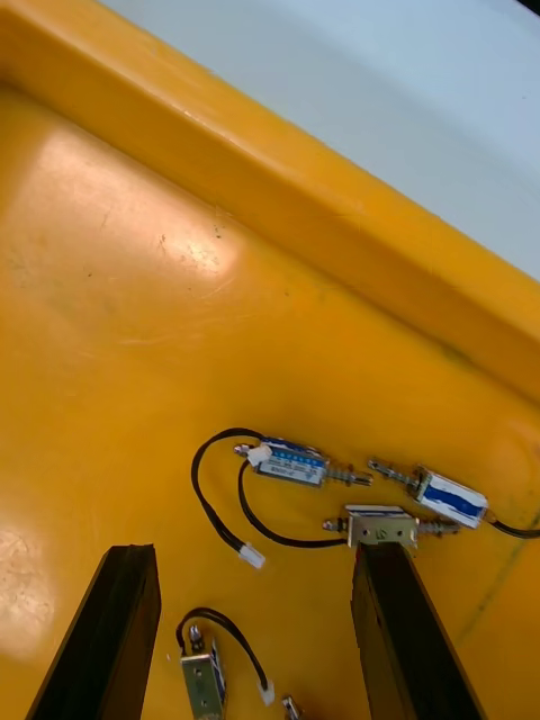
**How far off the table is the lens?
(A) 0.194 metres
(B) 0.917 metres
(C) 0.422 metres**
(A)

